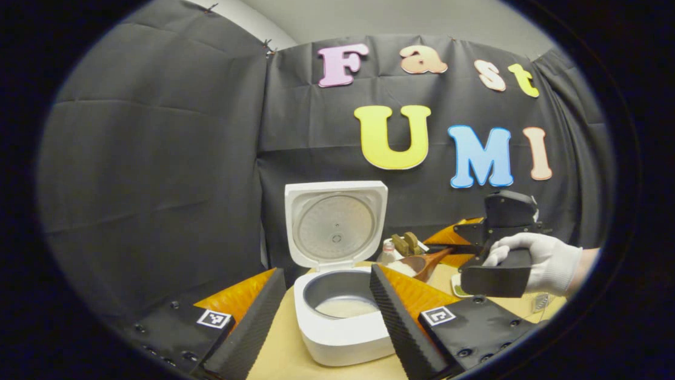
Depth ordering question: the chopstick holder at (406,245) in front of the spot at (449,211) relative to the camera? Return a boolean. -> True
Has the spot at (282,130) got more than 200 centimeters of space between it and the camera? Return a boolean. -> False
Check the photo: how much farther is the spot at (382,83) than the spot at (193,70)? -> ~35 centimeters
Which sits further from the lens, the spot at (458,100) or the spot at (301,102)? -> The spot at (301,102)
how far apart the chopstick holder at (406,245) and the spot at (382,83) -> ~84 centimeters
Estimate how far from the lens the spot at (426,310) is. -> ~8 centimeters
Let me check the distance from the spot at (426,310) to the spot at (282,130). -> ~102 centimeters
